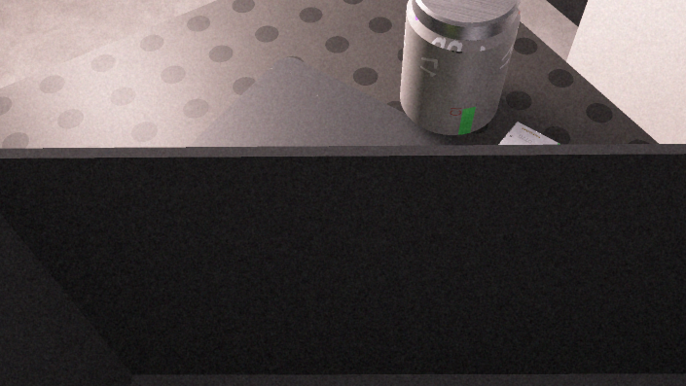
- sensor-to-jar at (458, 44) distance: 0.44 m
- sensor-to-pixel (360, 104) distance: 0.53 m
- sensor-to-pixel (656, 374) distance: 0.40 m
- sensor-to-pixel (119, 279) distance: 0.30 m
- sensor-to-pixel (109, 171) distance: 0.24 m
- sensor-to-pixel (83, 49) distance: 1.64 m
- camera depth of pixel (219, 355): 0.38 m
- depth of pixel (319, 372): 0.41 m
